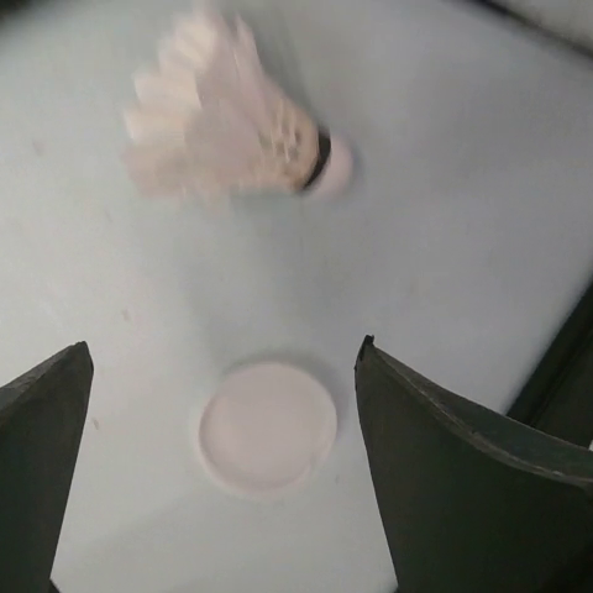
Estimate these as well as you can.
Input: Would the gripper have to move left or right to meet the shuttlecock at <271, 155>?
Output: Right
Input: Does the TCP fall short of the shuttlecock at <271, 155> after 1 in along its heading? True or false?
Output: True
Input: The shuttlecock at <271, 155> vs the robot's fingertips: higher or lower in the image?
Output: Higher
